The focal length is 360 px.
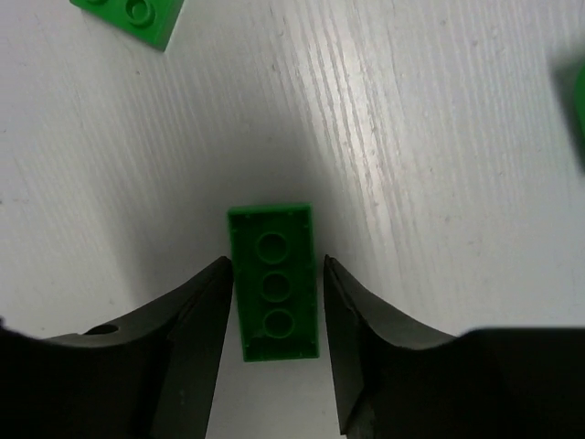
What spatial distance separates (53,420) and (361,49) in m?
0.135

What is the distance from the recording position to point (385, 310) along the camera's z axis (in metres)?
0.091

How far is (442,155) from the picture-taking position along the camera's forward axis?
0.140m

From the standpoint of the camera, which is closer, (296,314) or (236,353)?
(296,314)

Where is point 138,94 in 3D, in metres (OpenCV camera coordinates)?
(-0.058, -0.049, 0.134)

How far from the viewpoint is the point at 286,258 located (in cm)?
13.3

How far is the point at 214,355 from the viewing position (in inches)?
4.91

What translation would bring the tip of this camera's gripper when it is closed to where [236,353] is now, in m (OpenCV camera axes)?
(-0.019, 0.041, 0.011)

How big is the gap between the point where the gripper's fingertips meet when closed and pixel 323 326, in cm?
3.5

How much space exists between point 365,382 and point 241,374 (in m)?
0.101

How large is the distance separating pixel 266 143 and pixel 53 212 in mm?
92

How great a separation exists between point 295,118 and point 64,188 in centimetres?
9.6

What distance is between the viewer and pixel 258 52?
5.13 inches

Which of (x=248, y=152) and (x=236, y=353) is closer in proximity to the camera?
(x=248, y=152)

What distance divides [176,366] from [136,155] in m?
0.088

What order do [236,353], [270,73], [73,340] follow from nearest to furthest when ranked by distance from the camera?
[73,340]
[270,73]
[236,353]

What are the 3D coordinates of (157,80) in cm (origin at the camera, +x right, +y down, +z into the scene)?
(-5.0, -5.4, 13.2)

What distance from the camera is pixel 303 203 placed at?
0.472 ft

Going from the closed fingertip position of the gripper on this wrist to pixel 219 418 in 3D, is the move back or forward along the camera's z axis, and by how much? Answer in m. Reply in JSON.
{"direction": "forward", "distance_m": 0.020}

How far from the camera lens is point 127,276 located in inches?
5.97

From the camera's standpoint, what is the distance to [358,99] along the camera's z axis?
0.134 meters

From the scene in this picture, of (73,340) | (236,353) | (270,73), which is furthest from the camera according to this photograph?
(236,353)

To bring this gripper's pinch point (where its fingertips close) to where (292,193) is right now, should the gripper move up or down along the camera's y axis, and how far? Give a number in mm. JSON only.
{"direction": "up", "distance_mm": 29}

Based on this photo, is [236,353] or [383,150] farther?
[236,353]

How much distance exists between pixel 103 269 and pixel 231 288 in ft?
0.181

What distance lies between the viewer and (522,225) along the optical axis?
0.481ft

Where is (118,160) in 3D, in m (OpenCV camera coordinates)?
(-0.068, -0.025, 0.140)
